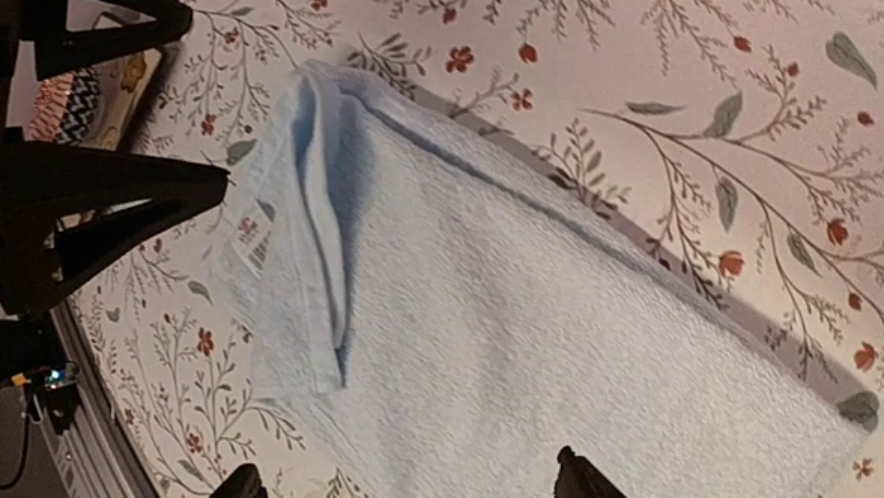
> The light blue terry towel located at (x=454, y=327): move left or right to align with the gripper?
left
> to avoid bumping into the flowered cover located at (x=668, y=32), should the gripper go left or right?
left
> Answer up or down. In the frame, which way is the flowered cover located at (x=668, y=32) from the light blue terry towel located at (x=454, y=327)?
up
